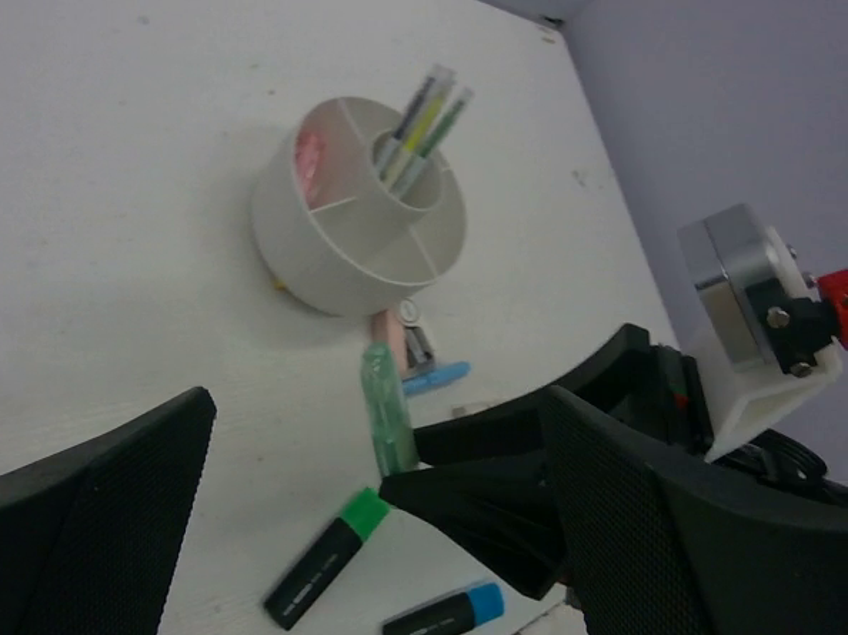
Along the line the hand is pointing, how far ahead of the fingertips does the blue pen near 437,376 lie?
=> It's 20.2 cm.
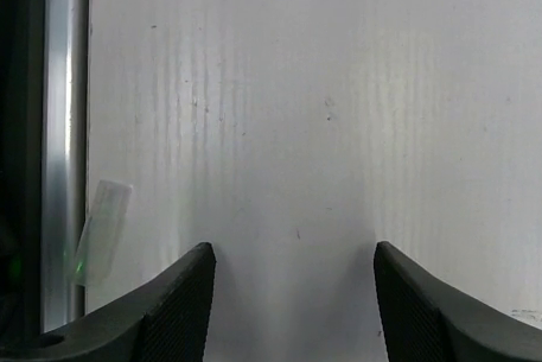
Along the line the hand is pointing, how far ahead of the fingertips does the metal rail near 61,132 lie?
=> It's 2.5 cm.
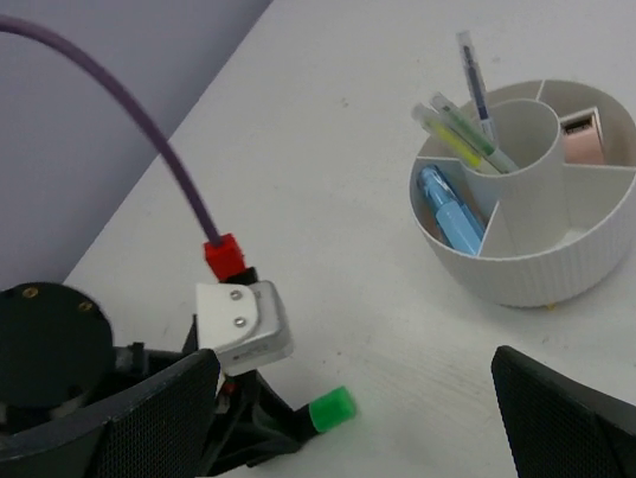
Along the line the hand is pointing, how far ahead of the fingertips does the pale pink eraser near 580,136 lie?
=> It's 18.6 cm.
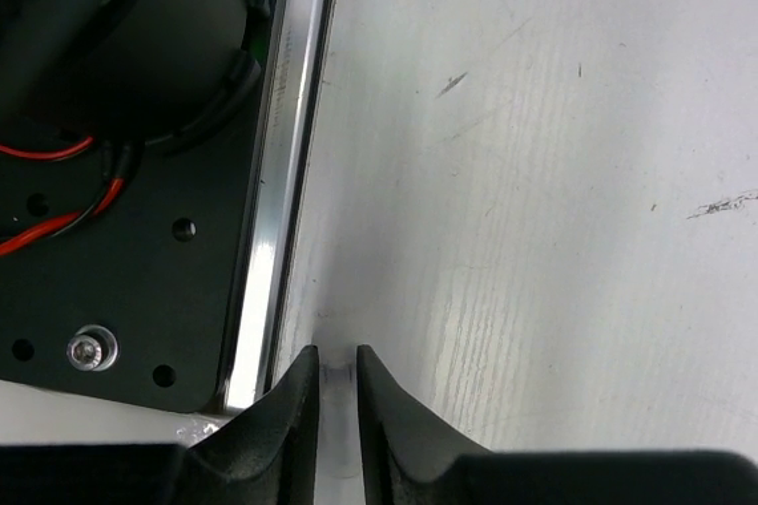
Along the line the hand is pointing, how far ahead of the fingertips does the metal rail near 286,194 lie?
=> It's 2.9 cm.
